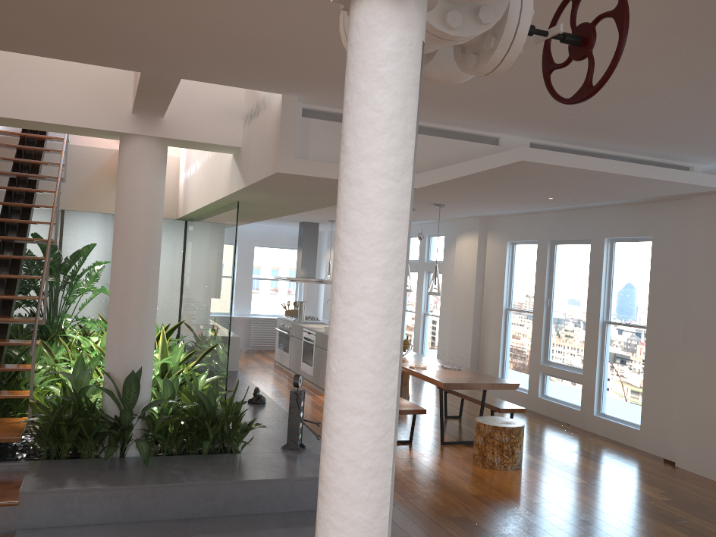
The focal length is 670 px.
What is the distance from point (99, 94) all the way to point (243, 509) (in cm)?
288

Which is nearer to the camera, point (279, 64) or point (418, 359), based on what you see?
point (279, 64)

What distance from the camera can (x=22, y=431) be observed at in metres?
4.43

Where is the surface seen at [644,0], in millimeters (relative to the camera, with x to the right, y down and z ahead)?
(958, -897, 2262)

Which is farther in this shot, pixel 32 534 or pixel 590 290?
pixel 590 290

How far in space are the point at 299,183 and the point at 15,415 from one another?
2.93 m

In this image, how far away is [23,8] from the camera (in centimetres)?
269

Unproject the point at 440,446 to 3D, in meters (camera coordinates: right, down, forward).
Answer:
(0.85, 1.83, 6.93)

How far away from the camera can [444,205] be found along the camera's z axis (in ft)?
23.9

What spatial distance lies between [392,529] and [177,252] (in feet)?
17.9

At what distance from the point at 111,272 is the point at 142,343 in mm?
542

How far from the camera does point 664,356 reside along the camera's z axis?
23.5 ft

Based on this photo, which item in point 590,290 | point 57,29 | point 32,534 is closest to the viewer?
point 57,29

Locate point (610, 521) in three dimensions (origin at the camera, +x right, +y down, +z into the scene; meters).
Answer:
(1.89, 1.89, 5.05)

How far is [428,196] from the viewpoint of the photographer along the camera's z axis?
6.68 meters

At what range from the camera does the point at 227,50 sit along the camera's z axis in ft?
10.0

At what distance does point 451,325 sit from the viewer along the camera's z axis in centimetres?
1117

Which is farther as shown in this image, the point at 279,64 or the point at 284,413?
the point at 284,413

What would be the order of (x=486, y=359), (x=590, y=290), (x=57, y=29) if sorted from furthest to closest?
(x=486, y=359) > (x=590, y=290) > (x=57, y=29)

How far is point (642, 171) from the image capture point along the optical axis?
15.5 feet

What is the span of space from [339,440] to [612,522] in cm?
487

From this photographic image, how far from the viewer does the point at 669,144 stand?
4449 mm

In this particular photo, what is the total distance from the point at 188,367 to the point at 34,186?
108 inches
